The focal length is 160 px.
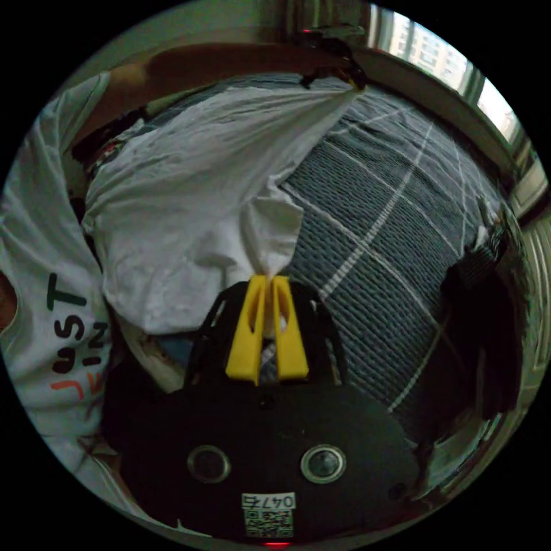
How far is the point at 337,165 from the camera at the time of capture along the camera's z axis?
0.880 ft

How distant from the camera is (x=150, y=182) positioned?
25.4cm

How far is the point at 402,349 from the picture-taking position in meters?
0.184

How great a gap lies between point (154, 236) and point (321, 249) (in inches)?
10.67

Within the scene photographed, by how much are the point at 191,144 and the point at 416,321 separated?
1.960ft

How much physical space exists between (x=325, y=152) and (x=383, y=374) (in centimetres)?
42.1

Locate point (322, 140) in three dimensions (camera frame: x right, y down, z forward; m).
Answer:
(0.109, -0.325, 0.290)

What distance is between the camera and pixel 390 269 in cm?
21.4

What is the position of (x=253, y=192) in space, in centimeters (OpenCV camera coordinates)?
(-3.7, -14.3, 24.5)

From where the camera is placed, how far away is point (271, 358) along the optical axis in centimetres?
18.3

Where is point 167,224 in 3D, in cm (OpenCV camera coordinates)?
(-18.3, -9.3, 22.9)

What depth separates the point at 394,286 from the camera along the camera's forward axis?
0.208 metres

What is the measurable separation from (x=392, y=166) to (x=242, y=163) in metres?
0.350

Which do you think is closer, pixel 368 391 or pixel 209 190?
pixel 368 391

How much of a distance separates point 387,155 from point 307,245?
0.371 meters

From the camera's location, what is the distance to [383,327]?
194 millimetres

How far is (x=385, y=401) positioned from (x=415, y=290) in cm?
17.9

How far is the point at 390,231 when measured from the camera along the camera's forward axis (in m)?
0.231

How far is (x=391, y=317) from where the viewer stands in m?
0.197

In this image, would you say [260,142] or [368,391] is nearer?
[368,391]
